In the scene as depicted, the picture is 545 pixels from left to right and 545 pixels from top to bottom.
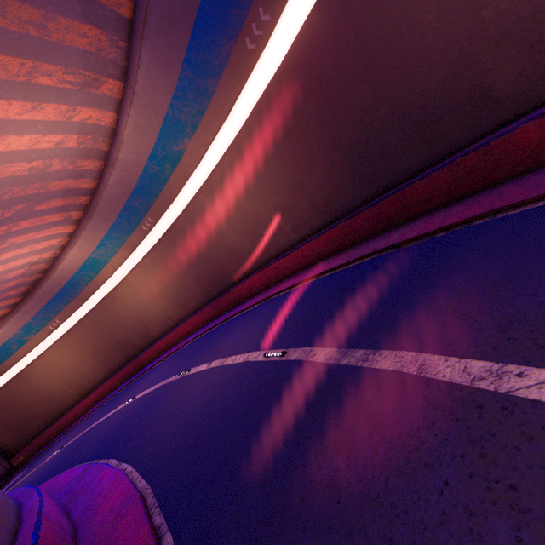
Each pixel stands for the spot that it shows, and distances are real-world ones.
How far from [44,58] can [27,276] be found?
1819 cm

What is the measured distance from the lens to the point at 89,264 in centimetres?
2288

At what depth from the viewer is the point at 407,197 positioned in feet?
32.3

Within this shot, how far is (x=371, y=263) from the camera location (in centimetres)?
976

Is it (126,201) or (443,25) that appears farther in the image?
(126,201)

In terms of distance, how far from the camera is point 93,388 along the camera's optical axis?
28.8 m

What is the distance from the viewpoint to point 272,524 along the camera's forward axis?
13.3 ft

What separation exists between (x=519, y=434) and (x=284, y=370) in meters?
5.33

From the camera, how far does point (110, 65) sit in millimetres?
10367

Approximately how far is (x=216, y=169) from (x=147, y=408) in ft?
43.8

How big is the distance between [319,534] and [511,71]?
1033 cm

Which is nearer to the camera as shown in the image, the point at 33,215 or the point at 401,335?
the point at 401,335

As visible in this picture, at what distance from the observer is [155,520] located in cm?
600

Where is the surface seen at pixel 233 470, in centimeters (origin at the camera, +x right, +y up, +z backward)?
(-80, -408, -561)

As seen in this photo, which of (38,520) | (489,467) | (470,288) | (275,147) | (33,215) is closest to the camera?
(489,467)

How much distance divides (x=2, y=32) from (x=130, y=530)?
43.4 ft

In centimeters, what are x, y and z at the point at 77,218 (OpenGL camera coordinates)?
(-1303, 362, -1825)

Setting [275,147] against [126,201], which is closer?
[275,147]

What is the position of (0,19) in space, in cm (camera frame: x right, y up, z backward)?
(-727, 677, -729)

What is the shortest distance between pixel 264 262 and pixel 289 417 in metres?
12.5

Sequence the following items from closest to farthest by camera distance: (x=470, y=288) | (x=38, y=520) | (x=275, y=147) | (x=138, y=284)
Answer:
(x=470, y=288), (x=38, y=520), (x=275, y=147), (x=138, y=284)

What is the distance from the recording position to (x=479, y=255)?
600 centimetres

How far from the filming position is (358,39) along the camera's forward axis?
8336 mm
